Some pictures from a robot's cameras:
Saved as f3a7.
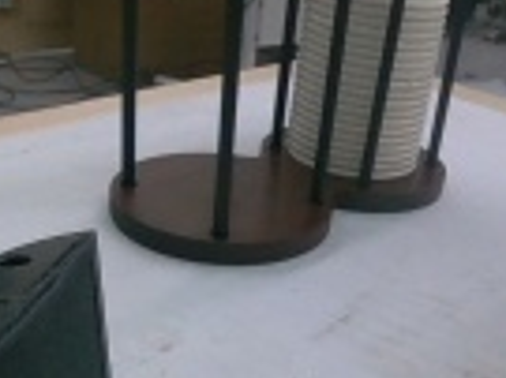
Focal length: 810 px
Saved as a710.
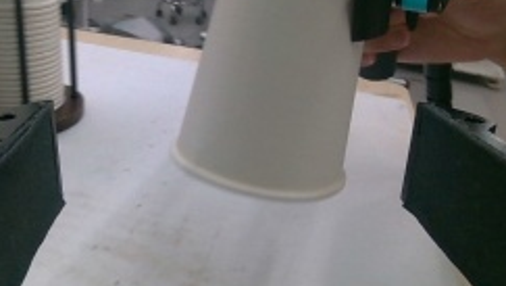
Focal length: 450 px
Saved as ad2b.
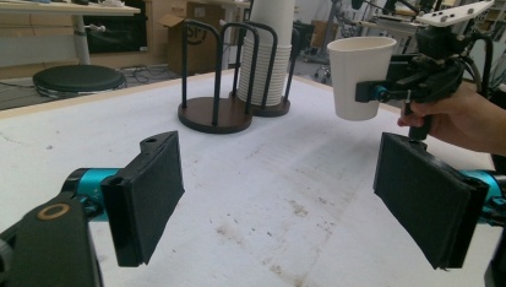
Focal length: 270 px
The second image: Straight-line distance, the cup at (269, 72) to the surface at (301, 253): 0.15 m.
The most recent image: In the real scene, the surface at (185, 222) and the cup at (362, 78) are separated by 0.25 m, point to point.
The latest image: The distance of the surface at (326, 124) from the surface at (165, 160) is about 0.38 m.
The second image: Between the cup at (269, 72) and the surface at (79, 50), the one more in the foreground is the cup at (269, 72).
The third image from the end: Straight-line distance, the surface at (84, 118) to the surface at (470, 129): 0.27 m.
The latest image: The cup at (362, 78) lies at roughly 0.31 m from the camera.
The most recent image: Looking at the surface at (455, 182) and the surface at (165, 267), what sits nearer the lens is the surface at (455, 182).
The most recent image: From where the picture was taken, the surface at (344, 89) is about 0.32 m away.
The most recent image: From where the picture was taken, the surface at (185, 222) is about 0.21 m away.
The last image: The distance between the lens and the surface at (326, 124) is 0.44 m.
